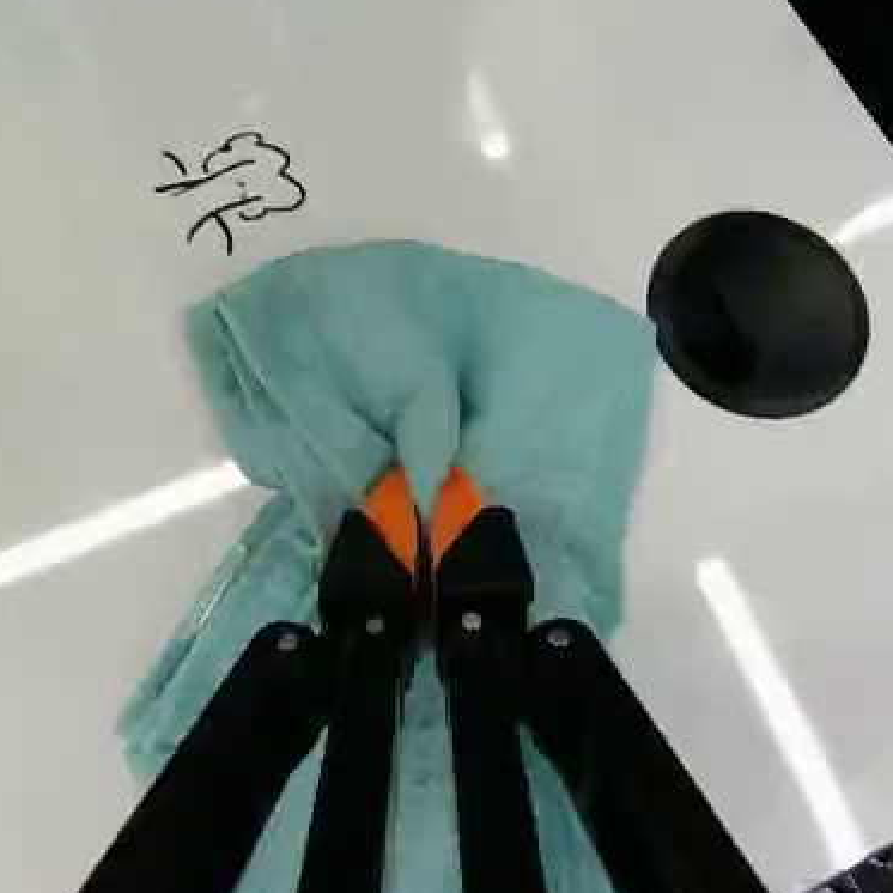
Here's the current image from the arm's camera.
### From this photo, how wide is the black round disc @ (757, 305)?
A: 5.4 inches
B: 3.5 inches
B

